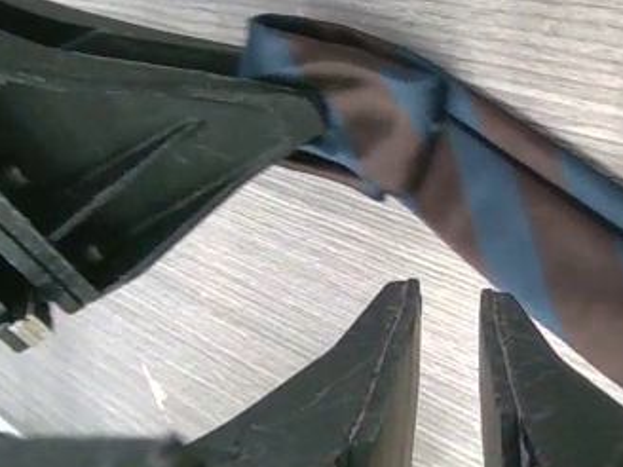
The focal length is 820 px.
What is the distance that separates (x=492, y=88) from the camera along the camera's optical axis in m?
0.224

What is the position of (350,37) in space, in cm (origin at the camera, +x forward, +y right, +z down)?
(25.3, 1.3, -6.1)

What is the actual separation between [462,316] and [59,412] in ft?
1.072

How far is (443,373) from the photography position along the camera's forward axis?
0.270 m

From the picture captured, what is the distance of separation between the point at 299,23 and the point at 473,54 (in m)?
0.056

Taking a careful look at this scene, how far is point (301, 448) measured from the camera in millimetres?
78

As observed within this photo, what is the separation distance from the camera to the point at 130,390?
437 mm

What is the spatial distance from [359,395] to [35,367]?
459 mm

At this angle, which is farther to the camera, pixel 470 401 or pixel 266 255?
pixel 266 255

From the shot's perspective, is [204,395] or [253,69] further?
[204,395]

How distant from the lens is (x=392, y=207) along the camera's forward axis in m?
0.267

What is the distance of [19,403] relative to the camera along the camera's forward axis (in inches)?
21.78

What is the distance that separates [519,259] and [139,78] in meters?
0.109

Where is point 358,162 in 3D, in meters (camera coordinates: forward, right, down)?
(0.245, 0.015, -0.021)

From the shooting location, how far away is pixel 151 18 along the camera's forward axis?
1.100ft

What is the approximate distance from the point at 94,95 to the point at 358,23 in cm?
8.5

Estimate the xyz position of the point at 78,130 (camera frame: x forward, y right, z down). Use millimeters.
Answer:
(217, -56, -26)

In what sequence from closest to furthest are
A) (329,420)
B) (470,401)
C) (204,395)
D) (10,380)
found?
(329,420), (470,401), (204,395), (10,380)

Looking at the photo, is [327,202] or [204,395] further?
[204,395]

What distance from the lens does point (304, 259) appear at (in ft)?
1.007

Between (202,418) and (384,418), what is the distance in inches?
12.43

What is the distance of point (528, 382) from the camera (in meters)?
0.095

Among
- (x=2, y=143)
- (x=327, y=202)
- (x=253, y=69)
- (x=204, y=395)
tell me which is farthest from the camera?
(x=204, y=395)
